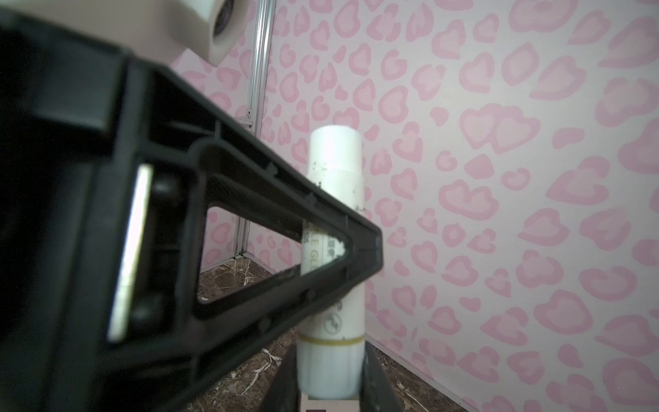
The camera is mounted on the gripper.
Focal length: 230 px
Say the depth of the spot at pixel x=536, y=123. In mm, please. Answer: 389 millimetres, roughly.
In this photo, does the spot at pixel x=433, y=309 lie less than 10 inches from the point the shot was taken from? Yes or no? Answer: No
